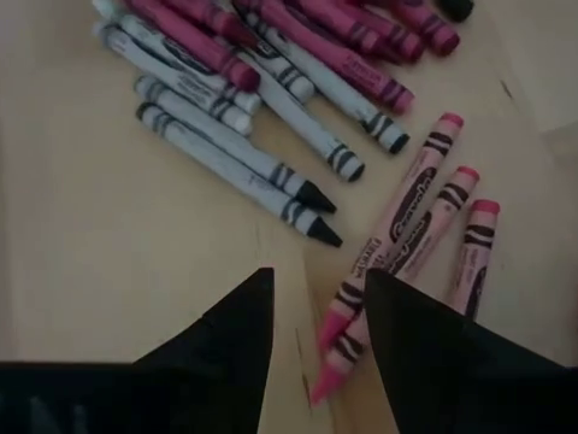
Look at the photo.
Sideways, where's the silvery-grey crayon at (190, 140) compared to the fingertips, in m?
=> 0.046m to the left
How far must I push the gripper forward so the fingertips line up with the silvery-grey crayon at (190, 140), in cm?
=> 4.8cm
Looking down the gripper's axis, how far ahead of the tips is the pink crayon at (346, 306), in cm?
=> 1.3cm
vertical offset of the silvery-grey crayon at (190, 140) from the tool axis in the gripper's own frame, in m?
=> 0.034m up
